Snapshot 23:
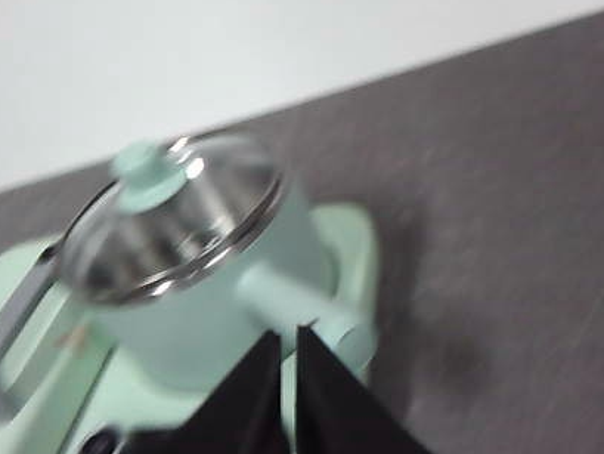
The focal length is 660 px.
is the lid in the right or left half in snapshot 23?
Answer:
left
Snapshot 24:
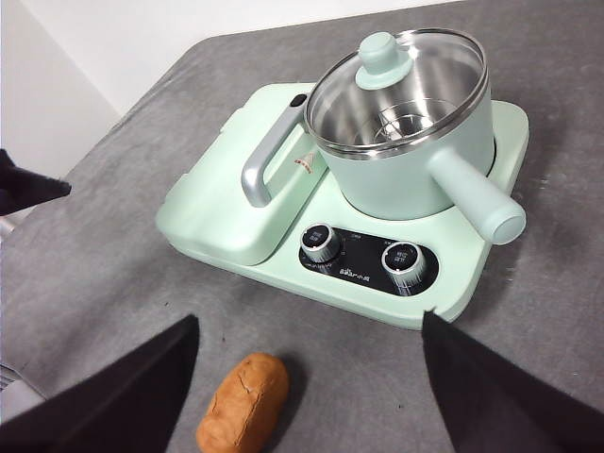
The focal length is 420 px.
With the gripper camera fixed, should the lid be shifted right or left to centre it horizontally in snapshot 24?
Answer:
left
